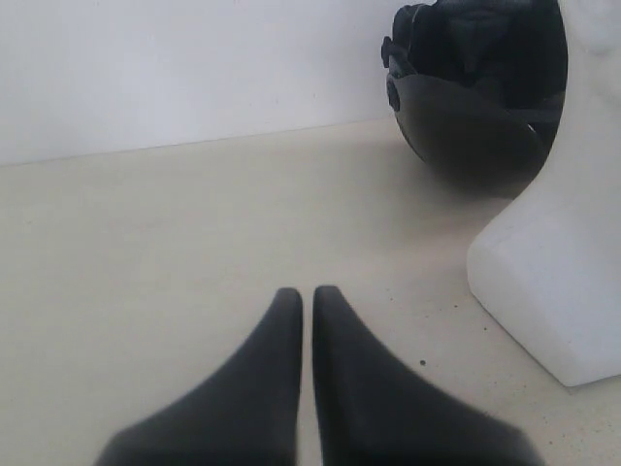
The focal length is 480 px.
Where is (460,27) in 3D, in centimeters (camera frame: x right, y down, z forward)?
(15.4, -18.6, 48.8)

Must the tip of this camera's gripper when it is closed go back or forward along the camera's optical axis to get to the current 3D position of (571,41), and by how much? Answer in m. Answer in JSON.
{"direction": "forward", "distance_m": 0.159}

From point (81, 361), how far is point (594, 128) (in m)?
0.397

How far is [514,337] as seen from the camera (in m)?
0.366

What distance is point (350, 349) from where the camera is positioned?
0.276 feet

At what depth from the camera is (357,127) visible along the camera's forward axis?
0.759 m

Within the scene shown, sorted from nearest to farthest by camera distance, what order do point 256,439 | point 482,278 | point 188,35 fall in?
point 256,439
point 482,278
point 188,35

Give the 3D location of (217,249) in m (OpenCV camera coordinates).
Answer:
(-0.094, 0.039, 0.499)

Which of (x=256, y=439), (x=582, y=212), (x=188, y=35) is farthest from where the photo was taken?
(x=188, y=35)

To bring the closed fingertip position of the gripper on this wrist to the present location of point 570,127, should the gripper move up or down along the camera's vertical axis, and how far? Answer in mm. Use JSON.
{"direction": "up", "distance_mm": 85}

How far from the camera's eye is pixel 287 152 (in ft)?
2.279

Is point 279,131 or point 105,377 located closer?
point 105,377

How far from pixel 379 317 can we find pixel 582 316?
14.7 centimetres

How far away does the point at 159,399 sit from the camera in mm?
344

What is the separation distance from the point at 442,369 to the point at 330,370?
0.975ft

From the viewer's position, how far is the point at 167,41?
0.646 metres

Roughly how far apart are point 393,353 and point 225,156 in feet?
1.403

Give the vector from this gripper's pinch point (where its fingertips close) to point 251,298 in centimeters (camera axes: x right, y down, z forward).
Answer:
(-5.2, 4.6, 30.9)

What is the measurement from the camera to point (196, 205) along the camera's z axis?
58.3 cm

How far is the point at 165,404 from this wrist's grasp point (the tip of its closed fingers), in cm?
26.4

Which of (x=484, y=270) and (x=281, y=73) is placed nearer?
(x=484, y=270)

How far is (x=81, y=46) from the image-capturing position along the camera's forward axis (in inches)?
24.94

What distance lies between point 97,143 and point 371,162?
403 millimetres

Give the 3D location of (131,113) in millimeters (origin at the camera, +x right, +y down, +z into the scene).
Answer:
(-254, -142, 692)

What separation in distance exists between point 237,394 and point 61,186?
2.196 ft

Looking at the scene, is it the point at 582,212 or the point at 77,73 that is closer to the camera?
the point at 582,212

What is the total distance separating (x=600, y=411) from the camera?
31.2 cm
